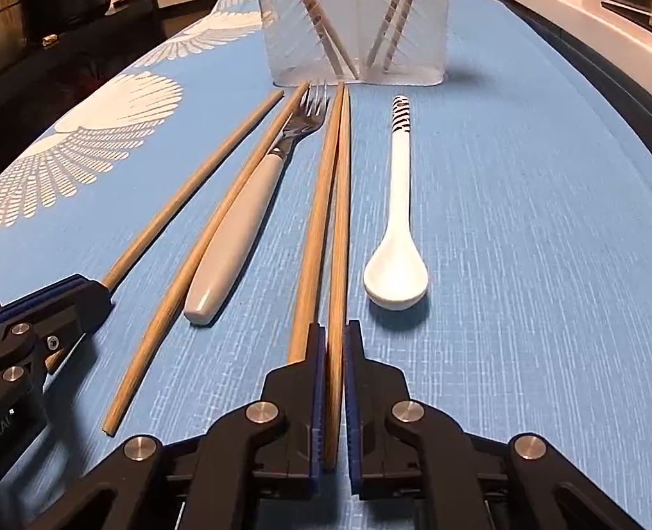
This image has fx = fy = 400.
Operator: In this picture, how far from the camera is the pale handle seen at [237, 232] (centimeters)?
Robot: That's 16 centimeters.
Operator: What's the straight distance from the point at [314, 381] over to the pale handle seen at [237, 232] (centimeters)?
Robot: roughly 8 centimeters
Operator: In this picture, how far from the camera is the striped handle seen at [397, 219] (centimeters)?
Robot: 16 centimeters or so.
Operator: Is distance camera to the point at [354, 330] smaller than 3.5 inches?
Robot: No.
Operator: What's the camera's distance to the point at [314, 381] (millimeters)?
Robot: About 91 millimeters from the camera.
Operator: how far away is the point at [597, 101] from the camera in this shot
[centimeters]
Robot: 25 centimeters.
